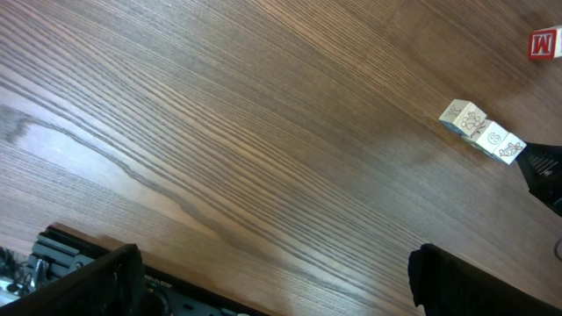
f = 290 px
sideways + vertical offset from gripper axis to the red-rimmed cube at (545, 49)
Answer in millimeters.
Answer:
Go 296 millimeters to the right and 43 millimeters up.
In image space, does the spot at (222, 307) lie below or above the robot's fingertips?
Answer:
The spot at (222, 307) appears below the robot's fingertips in the photo.
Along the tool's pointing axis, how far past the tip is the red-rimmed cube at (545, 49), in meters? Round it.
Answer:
Approx. 0.27 meters.
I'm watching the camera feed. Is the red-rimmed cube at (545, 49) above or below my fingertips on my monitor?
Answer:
The red-rimmed cube at (545, 49) appears above the fingertips in the camera image.
